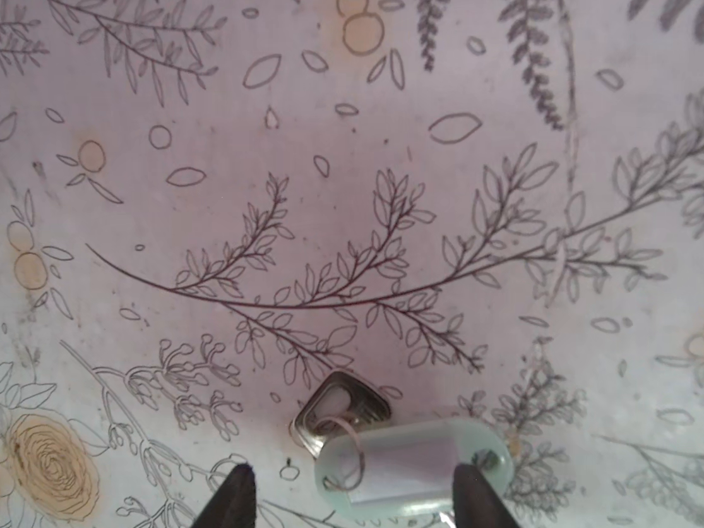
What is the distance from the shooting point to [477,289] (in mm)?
95

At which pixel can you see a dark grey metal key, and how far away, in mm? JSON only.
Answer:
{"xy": [344, 406], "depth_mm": 112}

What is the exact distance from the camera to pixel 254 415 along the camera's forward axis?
12.0 cm

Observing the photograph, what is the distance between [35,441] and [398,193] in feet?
0.48

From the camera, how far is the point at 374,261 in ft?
0.33

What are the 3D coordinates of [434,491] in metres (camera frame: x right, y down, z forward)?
(0.019, 0.050, 0.101)

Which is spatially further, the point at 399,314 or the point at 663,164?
the point at 399,314

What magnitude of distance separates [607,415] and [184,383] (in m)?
0.11

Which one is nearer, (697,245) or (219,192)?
(697,245)

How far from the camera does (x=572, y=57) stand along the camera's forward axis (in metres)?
0.08

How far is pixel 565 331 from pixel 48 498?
0.18m

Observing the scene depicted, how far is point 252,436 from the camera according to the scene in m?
0.12

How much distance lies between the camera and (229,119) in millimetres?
101

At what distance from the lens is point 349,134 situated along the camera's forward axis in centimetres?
9.4

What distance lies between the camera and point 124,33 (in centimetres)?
10.3

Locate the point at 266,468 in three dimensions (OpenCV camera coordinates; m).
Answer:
(-0.024, 0.054, 0.124)

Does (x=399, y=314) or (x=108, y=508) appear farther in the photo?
(x=108, y=508)

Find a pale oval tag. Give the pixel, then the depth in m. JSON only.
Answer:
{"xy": [413, 468], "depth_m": 0.102}

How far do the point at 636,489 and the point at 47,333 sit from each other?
0.544 ft
